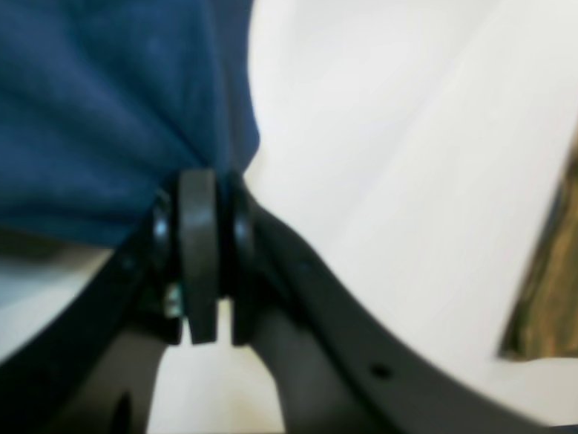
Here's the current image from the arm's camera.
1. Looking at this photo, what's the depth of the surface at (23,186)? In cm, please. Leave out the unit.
11.0
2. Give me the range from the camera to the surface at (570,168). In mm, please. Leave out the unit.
314
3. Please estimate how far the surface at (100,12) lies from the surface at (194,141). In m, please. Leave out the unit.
0.047
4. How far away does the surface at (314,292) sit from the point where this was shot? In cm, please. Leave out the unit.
7.5
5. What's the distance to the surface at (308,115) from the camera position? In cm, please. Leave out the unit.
18.3
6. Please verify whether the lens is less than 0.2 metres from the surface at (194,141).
yep
